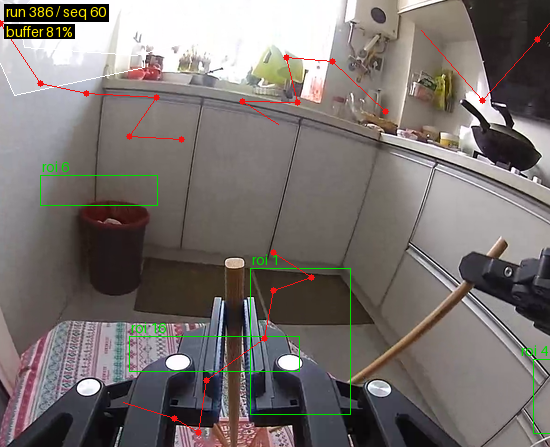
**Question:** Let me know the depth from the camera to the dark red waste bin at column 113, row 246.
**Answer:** 33.4 inches

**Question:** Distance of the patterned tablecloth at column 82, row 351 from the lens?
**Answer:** 15.5 inches

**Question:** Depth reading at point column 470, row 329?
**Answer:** 26.1 inches

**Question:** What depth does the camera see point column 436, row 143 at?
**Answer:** 51.2 inches

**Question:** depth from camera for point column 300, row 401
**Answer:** 2.5 inches

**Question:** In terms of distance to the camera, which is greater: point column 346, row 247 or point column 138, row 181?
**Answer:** point column 346, row 247

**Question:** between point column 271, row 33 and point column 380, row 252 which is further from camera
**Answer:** point column 271, row 33

